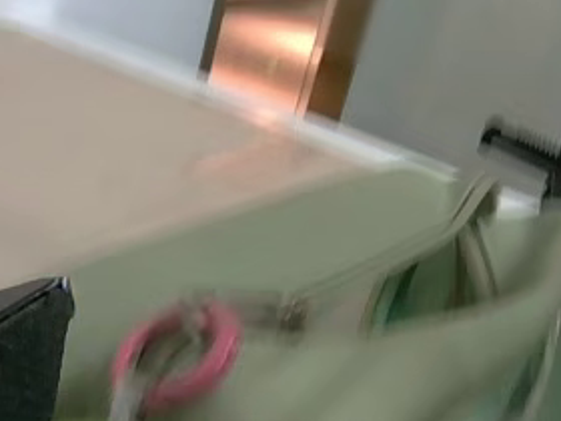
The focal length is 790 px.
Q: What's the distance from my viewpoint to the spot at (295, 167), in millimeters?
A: 746 mm.
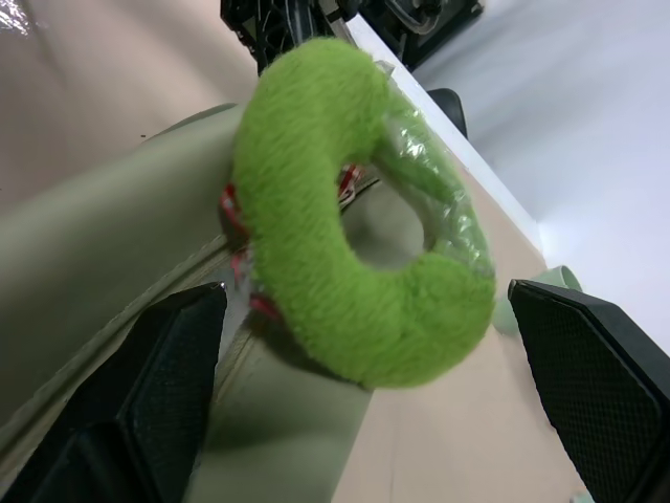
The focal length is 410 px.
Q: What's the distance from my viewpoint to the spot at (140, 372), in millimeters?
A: 63 mm.
